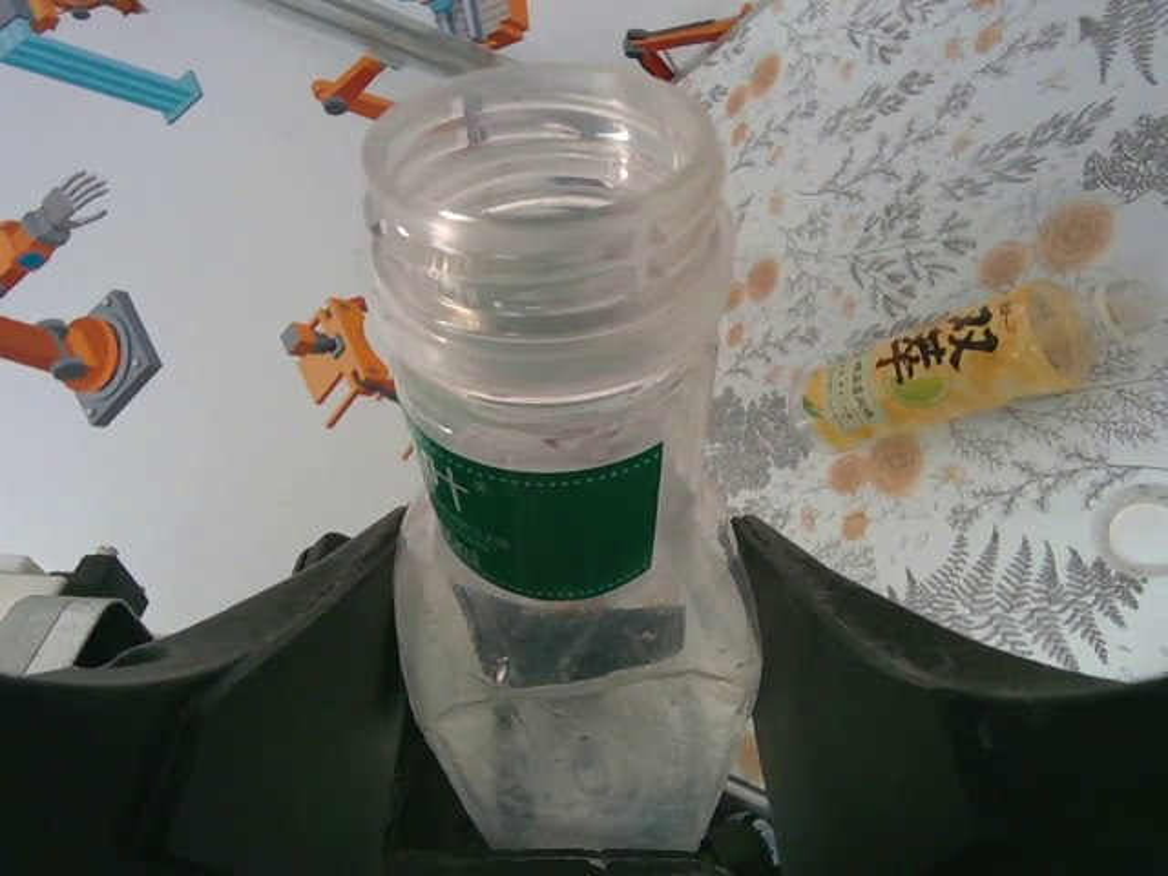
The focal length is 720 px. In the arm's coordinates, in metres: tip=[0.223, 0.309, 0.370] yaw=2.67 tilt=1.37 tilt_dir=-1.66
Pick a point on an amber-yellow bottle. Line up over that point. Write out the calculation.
Amber-yellow bottle: pixel (1028, 342)
Going straight down, the gripper lands: right of the picture
Gap right in the picture ≈ -0.060 m
Gap up in the picture ≈ 0.127 m
Picture right, in the arm's axes = (cos(yaw), sin(yaw)) = (cos(2.67), sin(2.67)) = (-0.891, 0.454)
Picture up, in the arm's axes = (-sin(yaw), cos(yaw)) = (-0.454, -0.891)
Move = gap right × picture right + gap up × picture up = -0.060 × (-0.891, 0.454) + 0.127 × (-0.454, -0.891) = (-0.004, -0.140) m
Target = tip + move = (0.223, 0.309) + (-0.004, -0.140) = (0.219, 0.169) m
Distance to move = √((-0.004)² + (-0.140)²) = 0.140 m
Lined up before moving (within 0.02 m)? 0.140 ≥ 0.02, so no
